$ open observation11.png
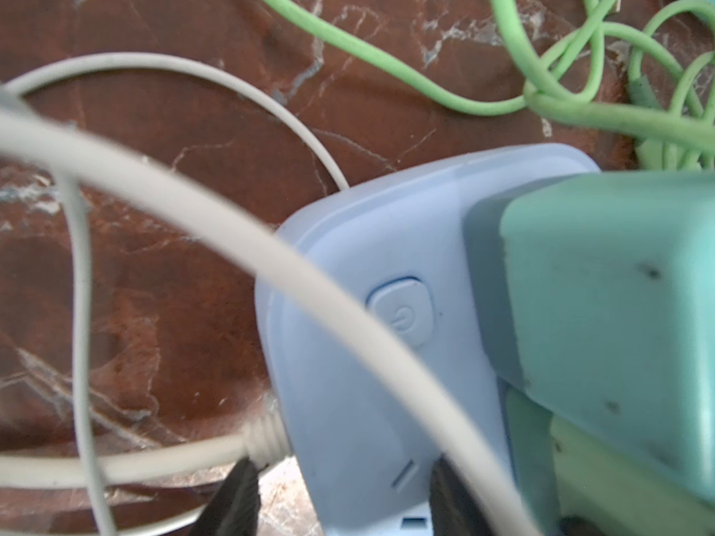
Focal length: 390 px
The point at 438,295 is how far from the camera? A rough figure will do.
Around 0.09 m
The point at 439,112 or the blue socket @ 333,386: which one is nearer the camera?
The blue socket @ 333,386
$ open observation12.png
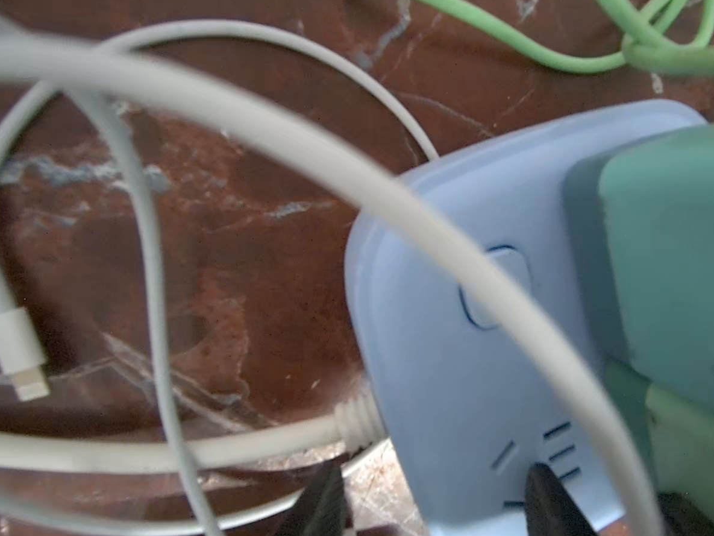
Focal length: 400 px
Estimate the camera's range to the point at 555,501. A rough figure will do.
Around 0.07 m
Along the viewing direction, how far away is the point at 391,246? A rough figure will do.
Around 0.08 m
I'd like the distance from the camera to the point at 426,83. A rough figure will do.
Around 0.10 m
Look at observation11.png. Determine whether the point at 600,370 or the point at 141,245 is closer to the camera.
The point at 600,370
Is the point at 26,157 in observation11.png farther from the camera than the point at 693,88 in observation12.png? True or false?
False
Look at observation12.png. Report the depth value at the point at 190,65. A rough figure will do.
Around 0.10 m
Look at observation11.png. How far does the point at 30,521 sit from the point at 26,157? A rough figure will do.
Around 0.09 m
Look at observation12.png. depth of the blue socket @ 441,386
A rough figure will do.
Around 0.08 m
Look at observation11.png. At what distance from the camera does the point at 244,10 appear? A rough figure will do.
Around 0.10 m
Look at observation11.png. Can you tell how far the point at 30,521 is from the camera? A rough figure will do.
Around 0.10 m
